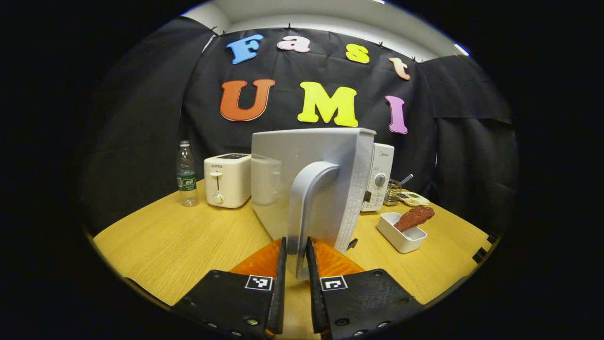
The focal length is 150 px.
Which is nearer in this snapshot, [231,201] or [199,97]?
[231,201]

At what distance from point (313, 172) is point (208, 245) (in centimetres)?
26.7

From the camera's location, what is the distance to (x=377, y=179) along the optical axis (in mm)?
395

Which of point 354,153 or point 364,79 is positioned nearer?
point 354,153

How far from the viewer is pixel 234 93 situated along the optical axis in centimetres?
64.2

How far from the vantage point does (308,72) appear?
2.246ft

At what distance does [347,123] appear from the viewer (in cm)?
75.8

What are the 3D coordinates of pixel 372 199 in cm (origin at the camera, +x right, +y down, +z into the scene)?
(22.0, 9.8, 41.7)

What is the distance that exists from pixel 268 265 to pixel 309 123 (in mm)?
752

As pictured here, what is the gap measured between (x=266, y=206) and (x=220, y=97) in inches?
29.16

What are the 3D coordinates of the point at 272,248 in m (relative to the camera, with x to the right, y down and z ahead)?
(-0.025, 0.076, 0.112)

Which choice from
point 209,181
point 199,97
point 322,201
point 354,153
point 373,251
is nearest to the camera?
point 354,153

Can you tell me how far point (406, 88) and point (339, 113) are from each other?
2.180ft

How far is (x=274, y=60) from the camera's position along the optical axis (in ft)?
2.113

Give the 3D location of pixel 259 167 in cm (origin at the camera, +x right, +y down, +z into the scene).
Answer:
(-8.2, -0.9, 28.7)

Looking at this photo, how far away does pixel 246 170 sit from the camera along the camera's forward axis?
422 mm

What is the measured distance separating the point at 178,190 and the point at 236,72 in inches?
31.99

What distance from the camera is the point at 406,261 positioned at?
192 mm

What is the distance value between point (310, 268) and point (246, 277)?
4.4 centimetres

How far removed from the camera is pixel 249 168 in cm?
44.9

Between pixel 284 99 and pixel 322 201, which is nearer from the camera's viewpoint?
pixel 322 201

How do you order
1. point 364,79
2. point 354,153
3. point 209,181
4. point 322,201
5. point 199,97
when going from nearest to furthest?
point 354,153, point 322,201, point 209,181, point 199,97, point 364,79

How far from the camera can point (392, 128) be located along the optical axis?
0.754 metres
